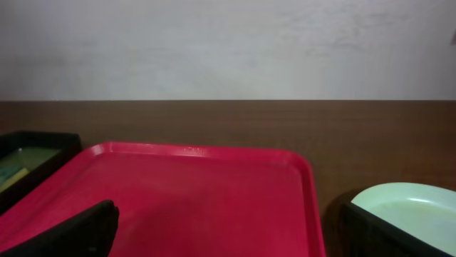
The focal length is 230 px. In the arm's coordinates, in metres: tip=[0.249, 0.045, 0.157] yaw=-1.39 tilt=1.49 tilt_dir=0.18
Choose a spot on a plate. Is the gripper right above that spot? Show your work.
Plate: at (413, 208)
Going straight down, the gripper lands: below the picture
Error right in the picture: about 0.213 m
Error up in the picture: about 0.128 m
Picture right, in the arm's axes = (cos(yaw), sin(yaw)) = (cos(-1.39), sin(-1.39)) = (0.180, -0.984)
Picture up, in the arm's axes = (-sin(yaw), cos(yaw)) = (0.984, 0.180)
Move = error right * picture right + error up * picture up = 0.213 * (0.180, -0.984) + 0.128 * (0.984, 0.180) = (0.164, -0.187) m
Target = tip + move = (0.249, 0.045) + (0.164, -0.187) = (0.413, -0.142) m
Length of the move = sqrt(0.164^2 + (-0.187)^2) = 0.249 m
Lined up (within 0.02 m)? 0.249 >= 0.02, so no
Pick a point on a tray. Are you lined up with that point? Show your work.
Tray: at (186, 188)
Going straight down, the gripper lands: below the picture
Error right in the picture: about -0.074 m
Error up in the picture: about 0.195 m
Picture right, in the arm's axes = (cos(yaw), sin(yaw)) = (cos(-1.39), sin(-1.39)) = (0.180, -0.984)
Picture up, in the arm's axes = (-sin(yaw), cos(yaw)) = (0.984, 0.180)
Move = error right * picture right + error up * picture up = -0.074 * (0.180, -0.984) + 0.195 * (0.984, 0.180) = (0.179, 0.108) m
Target = tip + move = (0.249, 0.045) + (0.179, 0.108) = (0.428, 0.153) m
Length of the move = sqrt(0.179^2 + 0.108^2) = 0.209 m
Lined up (within 0.02 m)? 0.209 >= 0.02, so no
